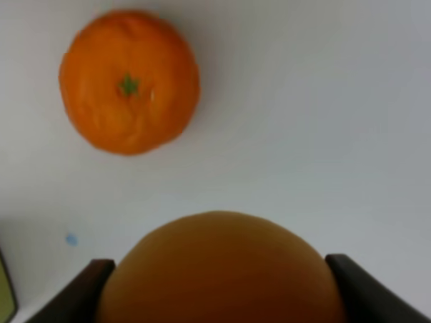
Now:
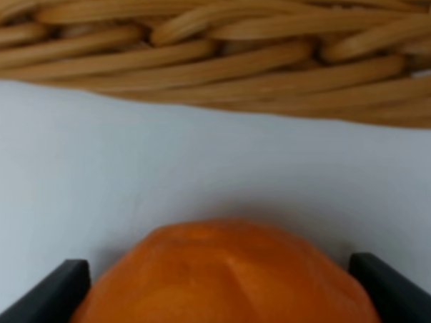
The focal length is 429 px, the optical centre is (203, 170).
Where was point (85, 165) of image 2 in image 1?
[69, 15]
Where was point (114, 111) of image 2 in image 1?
out of view
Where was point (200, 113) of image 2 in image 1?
out of view
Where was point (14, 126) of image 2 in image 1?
out of view
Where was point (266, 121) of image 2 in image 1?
out of view
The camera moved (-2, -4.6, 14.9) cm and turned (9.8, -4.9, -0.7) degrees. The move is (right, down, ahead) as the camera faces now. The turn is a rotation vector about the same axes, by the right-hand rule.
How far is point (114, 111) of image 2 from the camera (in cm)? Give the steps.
Match in image 1: out of view, so can't triangulate
Depth: about 13.3 cm
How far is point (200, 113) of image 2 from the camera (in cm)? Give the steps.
Match in image 1: out of view, so can't triangulate
Depth: about 13.2 cm
